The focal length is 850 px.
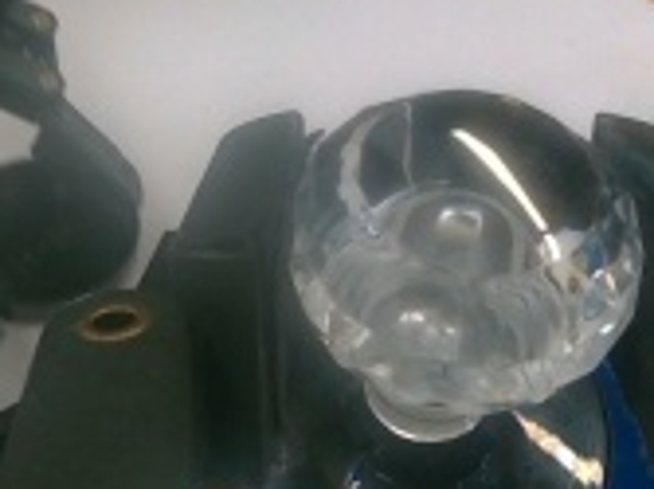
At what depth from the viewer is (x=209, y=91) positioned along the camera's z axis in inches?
16.87

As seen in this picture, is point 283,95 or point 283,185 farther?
point 283,95

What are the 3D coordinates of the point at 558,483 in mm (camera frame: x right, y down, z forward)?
(28, 28, 103)

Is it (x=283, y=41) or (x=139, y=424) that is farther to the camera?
(x=283, y=41)

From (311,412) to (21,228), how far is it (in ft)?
0.534

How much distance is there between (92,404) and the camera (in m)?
0.065

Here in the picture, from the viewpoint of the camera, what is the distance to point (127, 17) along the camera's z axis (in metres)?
0.474

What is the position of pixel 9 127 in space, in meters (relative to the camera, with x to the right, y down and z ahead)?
(-0.147, -0.055, 0.401)

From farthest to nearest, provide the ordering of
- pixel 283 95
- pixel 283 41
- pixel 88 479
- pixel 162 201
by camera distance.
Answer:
1. pixel 283 41
2. pixel 283 95
3. pixel 162 201
4. pixel 88 479

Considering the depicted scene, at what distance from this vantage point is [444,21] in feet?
1.606

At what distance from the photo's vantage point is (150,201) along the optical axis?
37.1 cm

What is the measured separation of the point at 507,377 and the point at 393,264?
15 millimetres

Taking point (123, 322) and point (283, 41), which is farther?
point (283, 41)

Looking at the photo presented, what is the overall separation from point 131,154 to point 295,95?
0.090m

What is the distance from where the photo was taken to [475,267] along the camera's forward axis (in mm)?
81

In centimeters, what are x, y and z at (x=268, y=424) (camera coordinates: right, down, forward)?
(-0.5, 1.7, 8.3)

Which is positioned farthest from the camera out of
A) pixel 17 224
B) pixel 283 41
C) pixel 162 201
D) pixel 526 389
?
pixel 283 41

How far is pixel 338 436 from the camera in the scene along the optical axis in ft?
0.332

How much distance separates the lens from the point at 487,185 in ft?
0.273

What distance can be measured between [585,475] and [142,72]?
375 mm

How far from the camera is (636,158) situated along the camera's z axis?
9.4 cm

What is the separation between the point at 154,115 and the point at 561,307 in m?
0.355
